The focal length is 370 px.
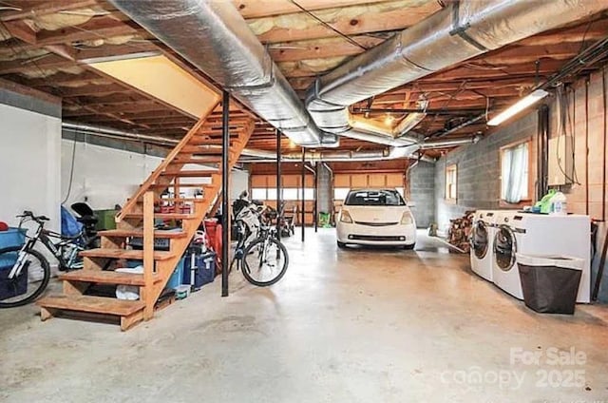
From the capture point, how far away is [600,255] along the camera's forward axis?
365 centimetres

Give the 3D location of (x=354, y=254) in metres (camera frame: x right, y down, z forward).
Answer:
(0.89, 0.92, 6.50)

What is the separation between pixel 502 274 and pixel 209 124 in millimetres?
3878

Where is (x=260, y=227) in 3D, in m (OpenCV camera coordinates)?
(-0.55, 0.34, 4.77)

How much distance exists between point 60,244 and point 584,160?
6.09 m

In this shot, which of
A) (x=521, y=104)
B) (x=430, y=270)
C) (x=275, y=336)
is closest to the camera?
(x=275, y=336)

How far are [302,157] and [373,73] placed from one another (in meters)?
6.16

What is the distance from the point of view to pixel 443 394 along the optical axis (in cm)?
191

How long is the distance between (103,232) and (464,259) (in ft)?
16.8

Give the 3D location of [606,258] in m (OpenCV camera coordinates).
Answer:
(2.91, 0.54, 3.58)

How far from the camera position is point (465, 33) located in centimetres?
224

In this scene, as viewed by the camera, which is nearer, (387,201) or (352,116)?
(352,116)

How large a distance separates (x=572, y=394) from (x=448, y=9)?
2.25 m

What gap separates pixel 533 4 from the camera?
1881 mm

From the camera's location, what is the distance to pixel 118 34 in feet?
9.65

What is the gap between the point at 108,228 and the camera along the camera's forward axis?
673cm

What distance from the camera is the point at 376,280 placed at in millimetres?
4469

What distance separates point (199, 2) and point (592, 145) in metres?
3.95

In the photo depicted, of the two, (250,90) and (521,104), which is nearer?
(250,90)

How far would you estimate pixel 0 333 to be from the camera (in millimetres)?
2752

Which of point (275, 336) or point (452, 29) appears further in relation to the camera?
point (275, 336)

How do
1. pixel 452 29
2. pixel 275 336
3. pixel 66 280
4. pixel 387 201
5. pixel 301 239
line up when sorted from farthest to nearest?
pixel 301 239
pixel 387 201
pixel 66 280
pixel 275 336
pixel 452 29

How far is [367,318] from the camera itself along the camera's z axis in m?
3.09
